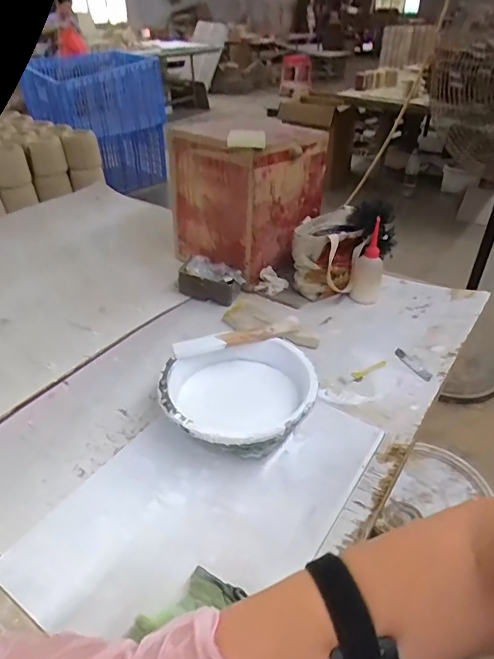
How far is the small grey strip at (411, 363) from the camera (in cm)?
81.8
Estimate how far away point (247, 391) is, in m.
0.633
